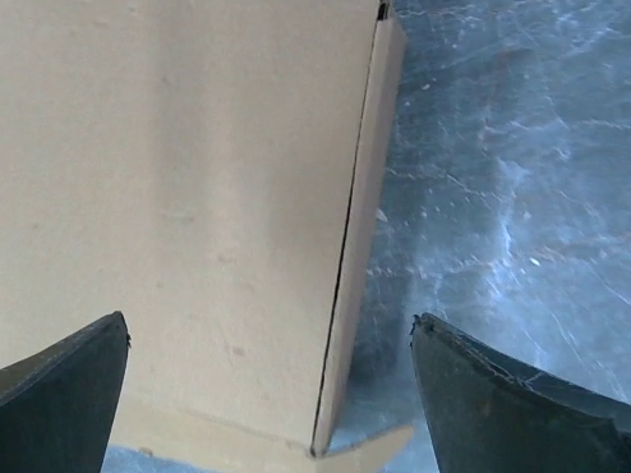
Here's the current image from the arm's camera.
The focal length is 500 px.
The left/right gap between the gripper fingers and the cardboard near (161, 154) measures 44 millimeters left.
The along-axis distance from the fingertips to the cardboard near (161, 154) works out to 85 millimeters.
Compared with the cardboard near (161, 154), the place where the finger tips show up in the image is lower.
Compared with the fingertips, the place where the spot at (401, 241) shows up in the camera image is higher.
